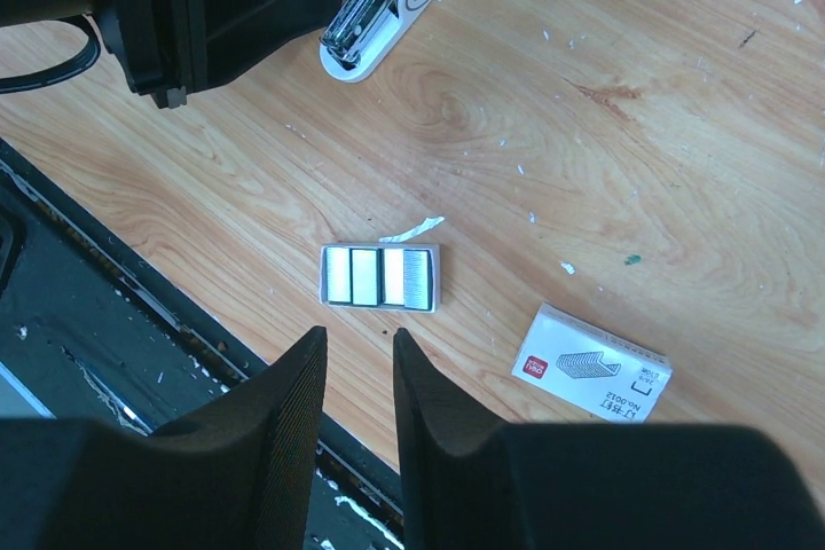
Prompt: Ignore everything else; how wide is the small white box at (590, 367) (cm)?
Response: I'd estimate 3.2 cm.

